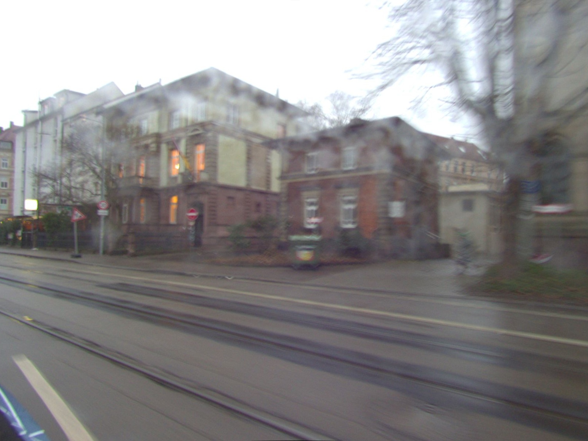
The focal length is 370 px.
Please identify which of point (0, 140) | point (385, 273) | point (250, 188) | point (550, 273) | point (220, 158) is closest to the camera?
point (550, 273)

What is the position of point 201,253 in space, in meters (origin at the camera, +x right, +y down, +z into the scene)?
(-6.41, 2.24, 25.61)

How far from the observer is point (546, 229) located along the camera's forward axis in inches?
591

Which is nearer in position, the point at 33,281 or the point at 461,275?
the point at 33,281

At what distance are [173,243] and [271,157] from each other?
36.2ft

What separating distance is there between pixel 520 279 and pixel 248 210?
2256 cm

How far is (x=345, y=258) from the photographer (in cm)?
1738

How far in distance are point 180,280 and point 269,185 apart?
20540mm

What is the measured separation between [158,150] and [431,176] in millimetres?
22117

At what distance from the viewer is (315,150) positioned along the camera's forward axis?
2241cm

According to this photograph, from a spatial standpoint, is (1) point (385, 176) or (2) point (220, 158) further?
(2) point (220, 158)

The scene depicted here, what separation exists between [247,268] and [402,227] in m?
9.61

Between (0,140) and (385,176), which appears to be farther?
(0,140)

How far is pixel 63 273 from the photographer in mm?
14164

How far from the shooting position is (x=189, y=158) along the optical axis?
28710 millimetres

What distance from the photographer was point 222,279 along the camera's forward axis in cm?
1349

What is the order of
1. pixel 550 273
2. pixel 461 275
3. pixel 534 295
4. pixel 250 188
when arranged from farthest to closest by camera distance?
1. pixel 250 188
2. pixel 461 275
3. pixel 550 273
4. pixel 534 295

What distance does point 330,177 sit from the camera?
21690 millimetres

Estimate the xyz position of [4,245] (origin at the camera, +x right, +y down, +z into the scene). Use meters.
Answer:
(-28.47, 2.40, 36.34)

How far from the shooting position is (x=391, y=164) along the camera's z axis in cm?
1964

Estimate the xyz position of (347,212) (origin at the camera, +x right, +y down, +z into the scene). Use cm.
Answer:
(346, -51, 2351)

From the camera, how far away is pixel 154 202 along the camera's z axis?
3088 centimetres

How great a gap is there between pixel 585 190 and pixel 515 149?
698 centimetres
